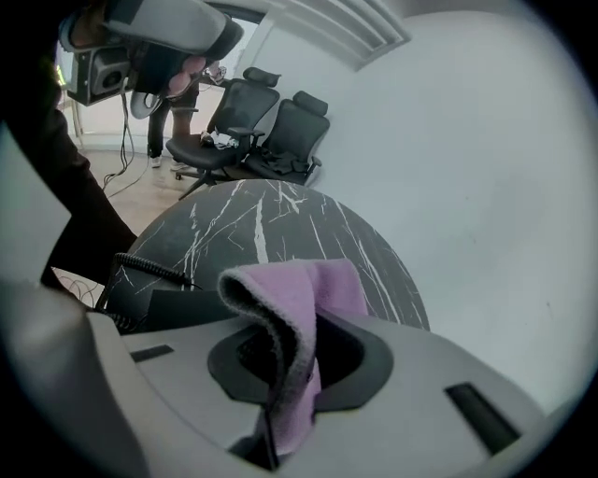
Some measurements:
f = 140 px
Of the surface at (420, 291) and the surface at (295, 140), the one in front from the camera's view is the surface at (420, 291).
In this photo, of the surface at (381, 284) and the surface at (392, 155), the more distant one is the surface at (392, 155).
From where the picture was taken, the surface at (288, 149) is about 1.206 m away.
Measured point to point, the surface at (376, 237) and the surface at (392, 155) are 0.485 m apart.
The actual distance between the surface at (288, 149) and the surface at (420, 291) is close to 1.425 m.
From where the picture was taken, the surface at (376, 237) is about 0.511 m away.
